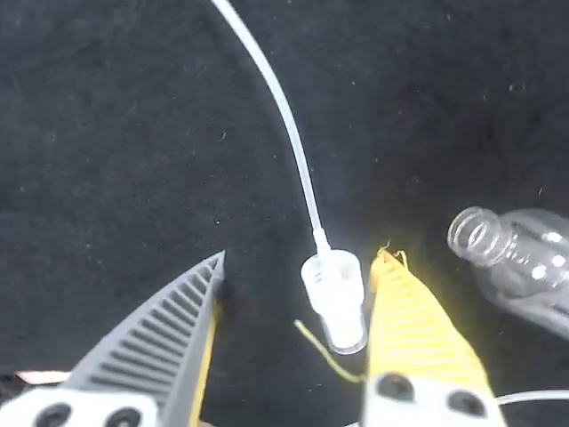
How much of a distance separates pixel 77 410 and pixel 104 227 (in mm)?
97

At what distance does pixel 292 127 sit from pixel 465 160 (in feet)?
0.22

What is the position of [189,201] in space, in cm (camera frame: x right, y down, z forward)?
(-3.2, -0.2, 15.4)

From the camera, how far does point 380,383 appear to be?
8.0cm

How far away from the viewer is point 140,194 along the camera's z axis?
152mm

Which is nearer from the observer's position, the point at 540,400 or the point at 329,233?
the point at 329,233

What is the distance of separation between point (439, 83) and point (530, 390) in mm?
158

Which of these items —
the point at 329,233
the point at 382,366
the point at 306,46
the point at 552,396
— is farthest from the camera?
the point at 552,396

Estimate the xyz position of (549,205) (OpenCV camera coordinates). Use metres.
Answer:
(0.110, -0.001, 0.162)

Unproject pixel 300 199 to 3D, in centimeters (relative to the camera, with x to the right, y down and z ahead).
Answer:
(1.0, -0.3, 15.6)

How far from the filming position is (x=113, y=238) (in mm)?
158

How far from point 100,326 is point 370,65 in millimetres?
150

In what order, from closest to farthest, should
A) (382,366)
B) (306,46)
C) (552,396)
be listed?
(382,366) < (306,46) < (552,396)

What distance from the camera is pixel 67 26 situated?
0.13 m

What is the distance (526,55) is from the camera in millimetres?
141

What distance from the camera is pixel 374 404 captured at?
0.07 metres

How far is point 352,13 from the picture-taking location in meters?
0.13

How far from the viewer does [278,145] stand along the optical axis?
0.15 m

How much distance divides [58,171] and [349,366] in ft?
0.48

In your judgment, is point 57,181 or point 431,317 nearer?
point 431,317

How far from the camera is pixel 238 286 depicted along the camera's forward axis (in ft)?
0.55

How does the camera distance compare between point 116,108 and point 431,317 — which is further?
point 116,108
